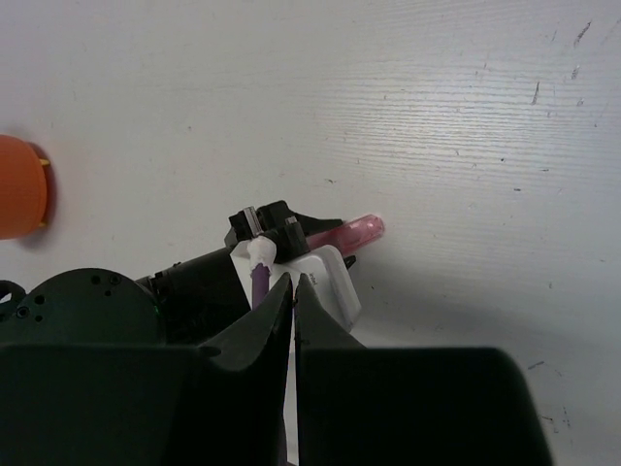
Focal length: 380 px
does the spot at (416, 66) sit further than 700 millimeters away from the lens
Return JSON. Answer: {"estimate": false}
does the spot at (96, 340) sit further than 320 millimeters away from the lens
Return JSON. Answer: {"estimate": false}
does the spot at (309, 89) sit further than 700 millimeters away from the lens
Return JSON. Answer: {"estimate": false}
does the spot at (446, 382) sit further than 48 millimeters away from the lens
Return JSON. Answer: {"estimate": false}
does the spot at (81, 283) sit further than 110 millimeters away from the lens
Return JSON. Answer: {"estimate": true}
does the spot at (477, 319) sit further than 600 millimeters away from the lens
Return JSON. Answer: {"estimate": false}
